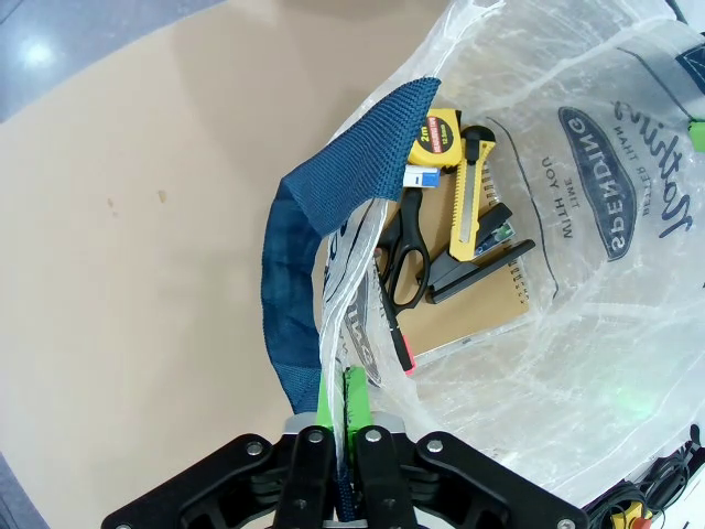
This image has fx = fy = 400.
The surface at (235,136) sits 36.9 centimetres from the camera.
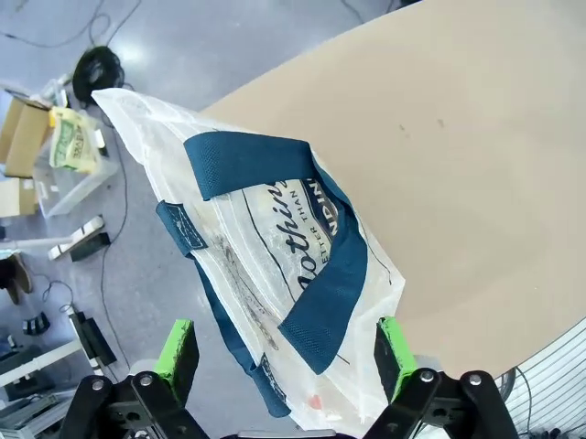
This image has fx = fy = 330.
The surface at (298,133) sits 46.2 centimetres from the camera.
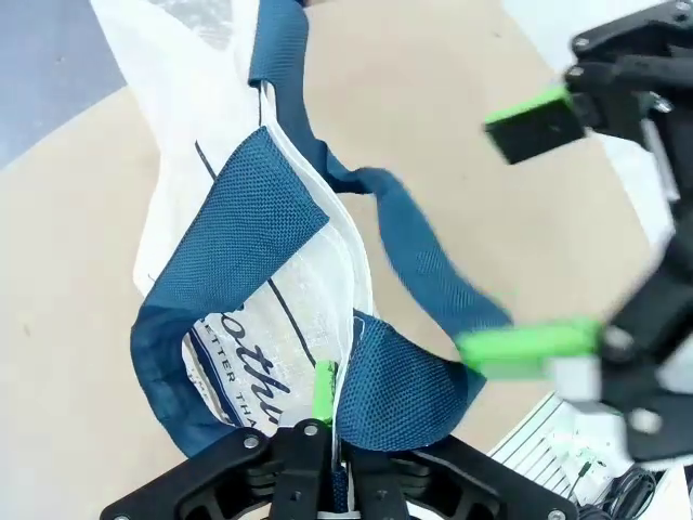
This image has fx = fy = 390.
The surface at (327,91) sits 43.1 centimetres from the camera.
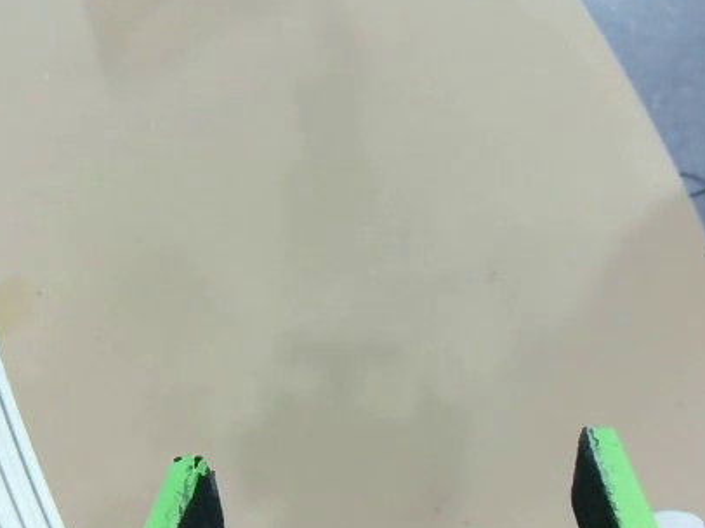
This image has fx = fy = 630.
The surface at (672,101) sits 153.9 centimetres from the camera.
